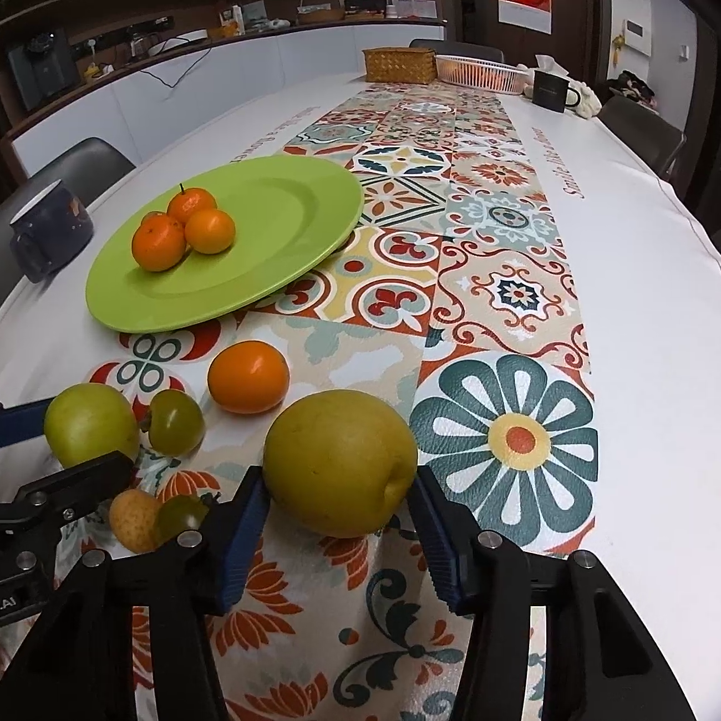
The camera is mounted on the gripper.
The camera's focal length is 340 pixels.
<question>Before I pick it up, is the green apple at (x=338, y=451) wider than 1 inch?</question>
<answer>Yes</answer>
<question>distance camera the green apple at (x=338, y=451)
Give it in inches. Use a full sentence.</question>
<answer>Looking through the camera, the green apple at (x=338, y=451) is about 3.7 inches away.</answer>
<question>what's the real distance the green apple at (x=338, y=451) to the green plate at (x=292, y=208)
Give it in inches. Use a full sentence.</question>
<answer>In the real scene, the green apple at (x=338, y=451) and the green plate at (x=292, y=208) are separated by 8.1 inches, point to point.</answer>
